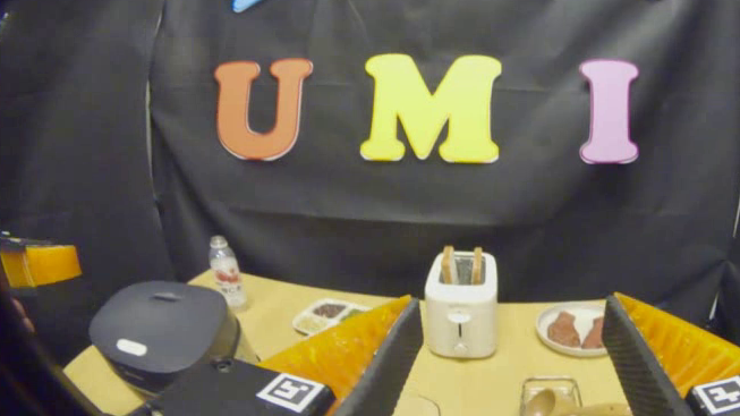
How far away from the viewer does the surface at [641, 382] sit? (in inches)
3.0
Under 30 in from the camera, the surface at [236, 102]?
No.
Estimate the camera's range to the surface at [468, 177]. (in inches)
35.4
How far away from the viewer does the surface at [407, 25] sit? (in inches)
34.3
